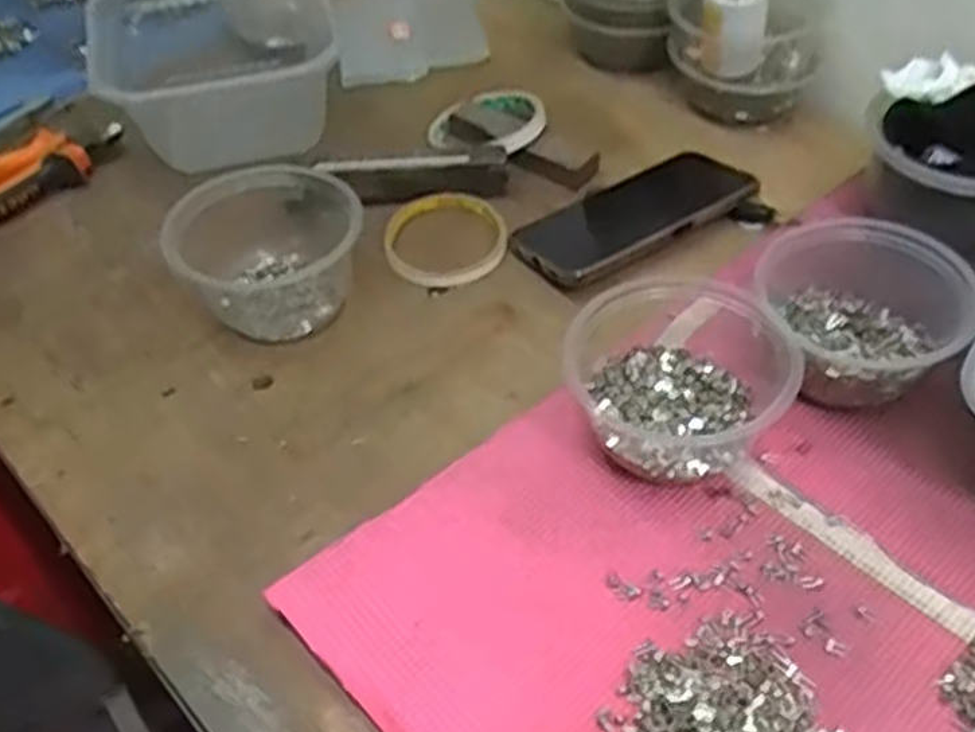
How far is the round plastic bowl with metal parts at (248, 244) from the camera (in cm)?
59.1
